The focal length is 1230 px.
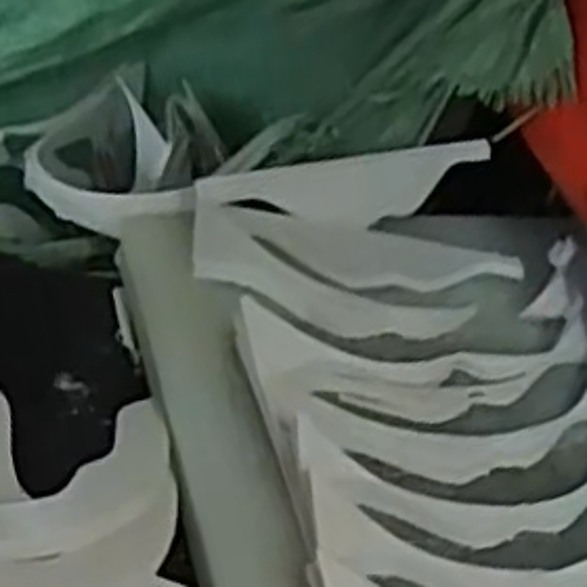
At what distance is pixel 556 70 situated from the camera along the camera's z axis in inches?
30.52

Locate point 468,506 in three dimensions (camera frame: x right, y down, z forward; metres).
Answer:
(0.090, 0.109, 0.624)

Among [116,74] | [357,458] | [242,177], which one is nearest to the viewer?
[357,458]

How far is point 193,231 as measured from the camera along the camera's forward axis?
2.384 feet

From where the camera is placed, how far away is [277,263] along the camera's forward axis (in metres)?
0.73

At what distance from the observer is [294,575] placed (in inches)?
22.51

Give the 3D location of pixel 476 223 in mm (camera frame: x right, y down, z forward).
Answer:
(119, -45, 814)

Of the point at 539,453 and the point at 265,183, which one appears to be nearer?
the point at 539,453

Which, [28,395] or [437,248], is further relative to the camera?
[437,248]

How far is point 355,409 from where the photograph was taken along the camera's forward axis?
655mm

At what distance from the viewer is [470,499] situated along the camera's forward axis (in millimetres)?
630

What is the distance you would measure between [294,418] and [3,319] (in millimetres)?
170

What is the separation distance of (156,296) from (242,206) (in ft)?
0.25

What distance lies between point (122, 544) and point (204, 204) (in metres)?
0.25

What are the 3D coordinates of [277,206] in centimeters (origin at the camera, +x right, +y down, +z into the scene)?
(-1.0, -5.2, 75.1)

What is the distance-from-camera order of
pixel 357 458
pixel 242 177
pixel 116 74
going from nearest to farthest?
pixel 357 458
pixel 242 177
pixel 116 74

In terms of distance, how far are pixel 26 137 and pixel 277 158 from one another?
0.18 m

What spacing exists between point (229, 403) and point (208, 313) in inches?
2.54

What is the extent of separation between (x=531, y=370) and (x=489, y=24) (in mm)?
206

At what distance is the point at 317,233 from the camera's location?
74.8 centimetres

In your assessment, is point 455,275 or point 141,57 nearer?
point 455,275

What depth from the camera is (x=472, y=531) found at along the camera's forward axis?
0.61m

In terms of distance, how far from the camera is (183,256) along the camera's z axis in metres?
0.72
